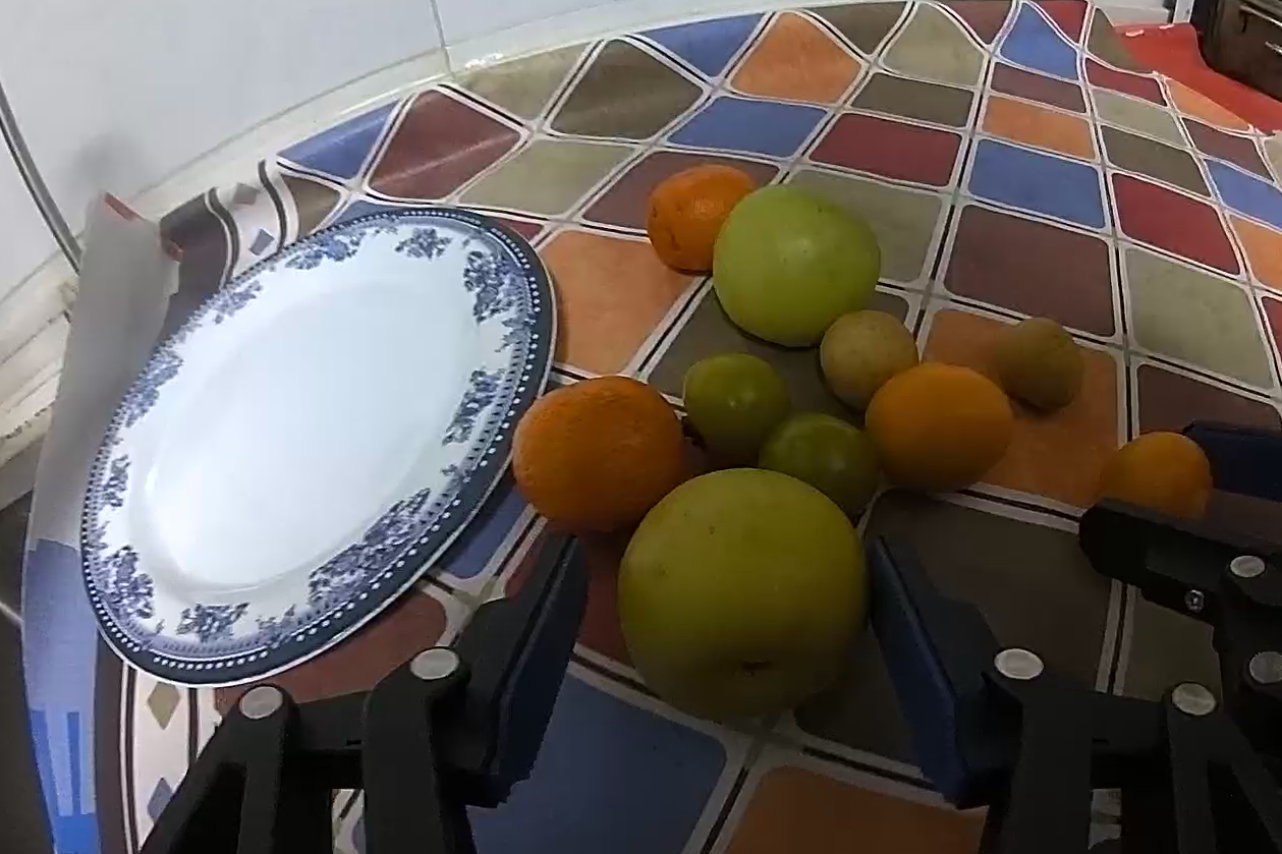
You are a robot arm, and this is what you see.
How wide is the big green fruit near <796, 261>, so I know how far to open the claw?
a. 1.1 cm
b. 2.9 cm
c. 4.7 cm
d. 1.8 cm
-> c
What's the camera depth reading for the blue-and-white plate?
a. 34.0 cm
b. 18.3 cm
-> b
